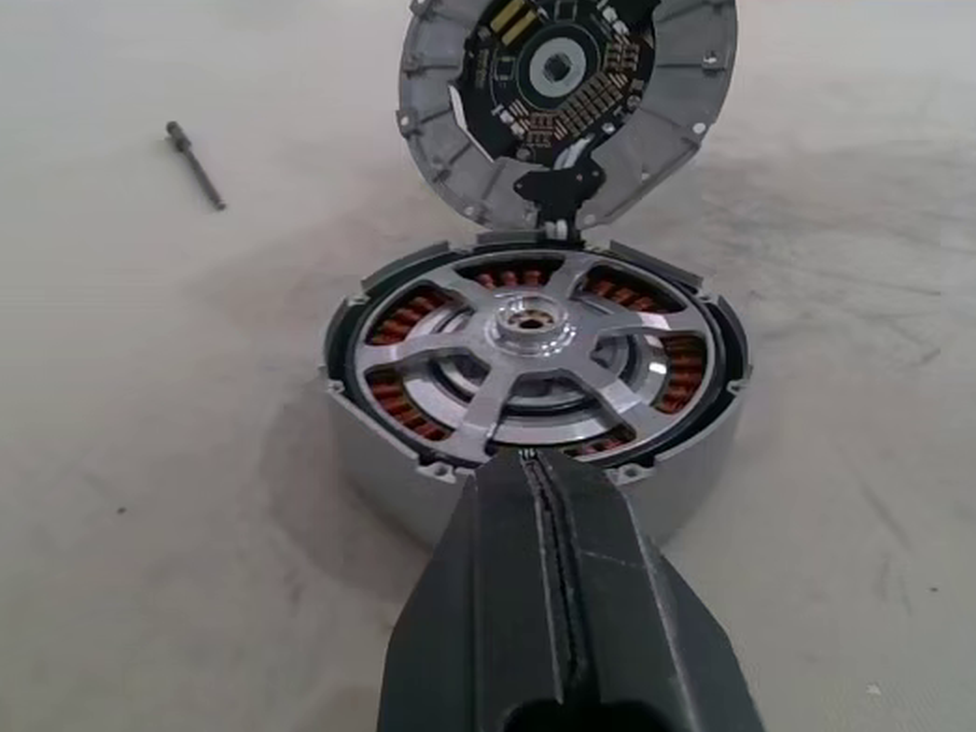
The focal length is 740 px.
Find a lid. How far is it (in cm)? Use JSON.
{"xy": [564, 83], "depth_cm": 19.4}
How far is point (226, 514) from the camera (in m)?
0.164
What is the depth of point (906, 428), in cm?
18.3
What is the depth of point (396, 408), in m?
0.153
